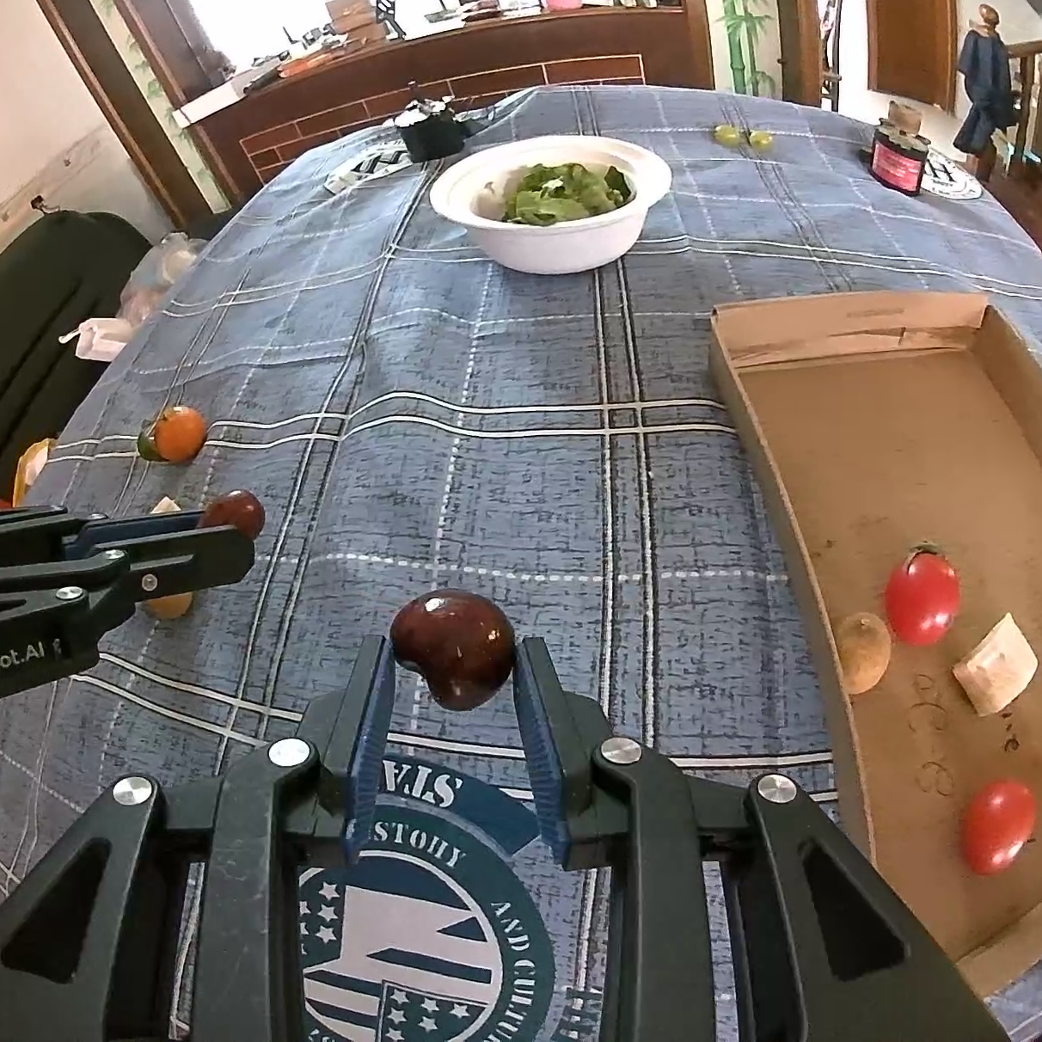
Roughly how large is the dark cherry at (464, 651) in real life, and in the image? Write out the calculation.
Actual size ≈ 2.9 cm
Edge pixels: (416, 599), (499, 688)
Size in the image = √((499 - 416)² + (688 - 599)²) = 122 px
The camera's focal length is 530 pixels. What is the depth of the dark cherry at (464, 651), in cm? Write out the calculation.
Depth = focal length × actual size / size in the image = 530 × 2.9 / 122 = 12.6 cm
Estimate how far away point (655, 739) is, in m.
0.159
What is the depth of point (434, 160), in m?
0.444
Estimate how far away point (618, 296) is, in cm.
27.7
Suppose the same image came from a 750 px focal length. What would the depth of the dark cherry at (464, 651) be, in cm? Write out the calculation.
Depth = focal length × actual size / size in the image = 750 × 2.9 / 122 = 17.8 cm
